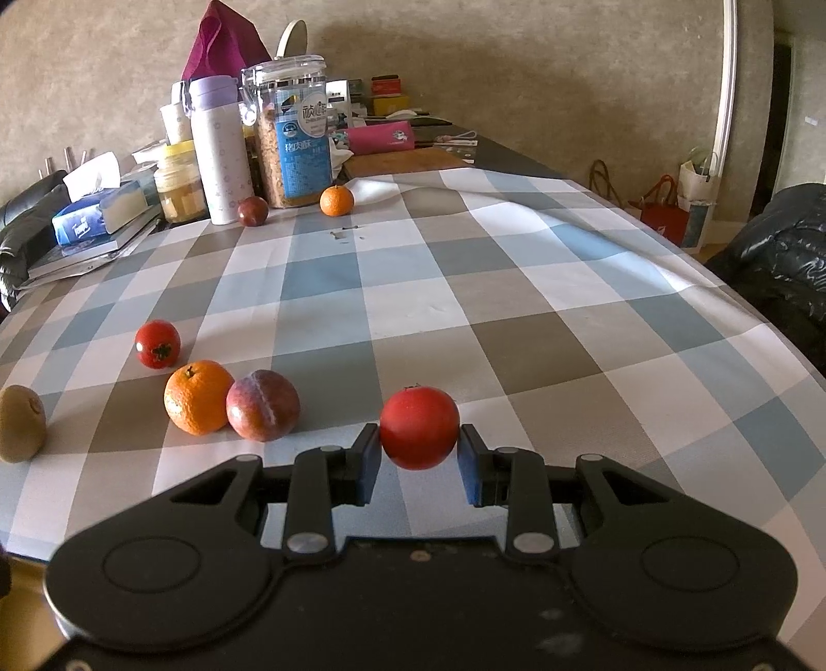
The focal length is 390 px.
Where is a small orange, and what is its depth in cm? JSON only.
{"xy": [196, 390], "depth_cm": 16.6}
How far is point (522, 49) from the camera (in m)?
1.257
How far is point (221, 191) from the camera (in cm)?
40.0
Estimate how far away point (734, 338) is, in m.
0.228
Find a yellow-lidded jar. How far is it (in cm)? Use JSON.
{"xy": [179, 185], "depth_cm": 41.9}
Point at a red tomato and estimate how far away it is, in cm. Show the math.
Position in the image: (419, 418)
Opposite edges: (419, 386), (419, 469)
Span in the image = 469 - 386 = 83 px
Actual span: about 3.0 cm
Depth = focal length * actual span / span in the image = 390 * 3.0 / 83 = 14.1 cm
